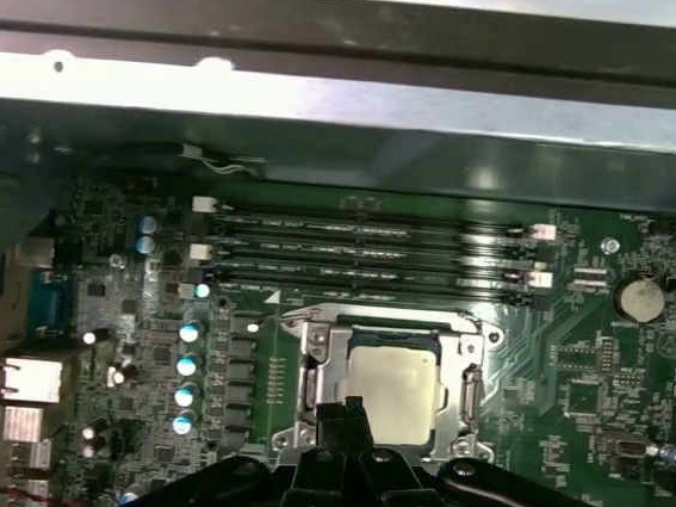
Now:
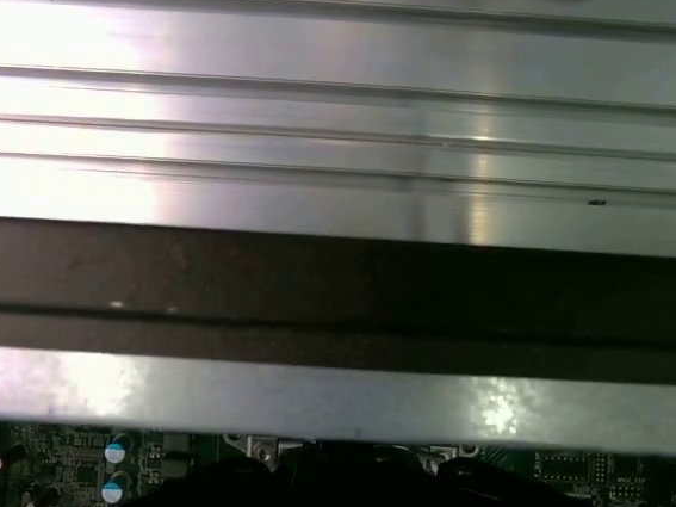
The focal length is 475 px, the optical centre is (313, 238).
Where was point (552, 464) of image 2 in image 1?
[565, 355]
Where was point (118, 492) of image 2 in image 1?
[192, 366]
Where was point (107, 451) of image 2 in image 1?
[183, 331]
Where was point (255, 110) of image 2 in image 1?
hidden
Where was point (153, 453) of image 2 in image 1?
[220, 338]
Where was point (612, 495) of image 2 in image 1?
[615, 383]
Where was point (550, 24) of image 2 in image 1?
out of view
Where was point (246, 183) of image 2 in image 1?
hidden
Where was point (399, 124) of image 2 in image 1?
hidden
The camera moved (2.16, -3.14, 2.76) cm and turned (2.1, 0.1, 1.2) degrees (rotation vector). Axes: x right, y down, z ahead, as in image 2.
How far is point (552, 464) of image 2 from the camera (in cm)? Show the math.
Match in image 1: (565, 355)
Lens distortion: small
With the camera's turn undone = (565, 355) rotated by (-2.1, -0.1, -1.2) degrees = (569, 368)
Parallax in y = 368 - 464 = -96 px
Pixels from centre = 368 - 238 = 130 px
Depth = (focal length * move down - pixels from centre * move ahead) / parallax = (475 * (-3.14) - 130 * 2.76) / (-96) = (-1491.5 - 358.8) / (-96) = -1850.3 / (-96) = 19.3 cm
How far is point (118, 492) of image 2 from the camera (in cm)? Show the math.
Match in image 1: (192, 366)
Lens distortion: small
With the camera's turn undone = (192, 366) rotated by (-2.1, -0.1, -1.2) degrees = (193, 387)
Parallax in y = 387 - 492 = -105 px
Pixels from centre = 387 - 238 = 149 px
Depth = (focal length * move down - pixels from centre * move ahead) / parallax = (475 * (-3.14) - 149 * 2.76) / (-105) = (-1491.5 - 411.24) / (-105) = -1902.74 / (-105) = 18.1 cm
